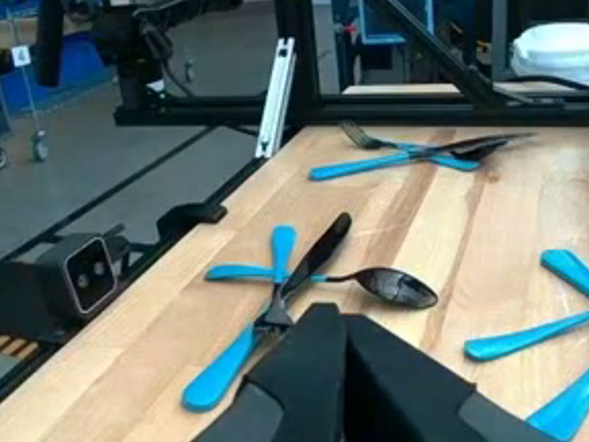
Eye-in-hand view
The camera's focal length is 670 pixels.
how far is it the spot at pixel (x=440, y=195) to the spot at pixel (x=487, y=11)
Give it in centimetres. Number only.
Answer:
230.6
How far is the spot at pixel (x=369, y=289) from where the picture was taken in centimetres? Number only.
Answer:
42.9
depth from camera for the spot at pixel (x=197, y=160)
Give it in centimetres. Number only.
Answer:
335.3
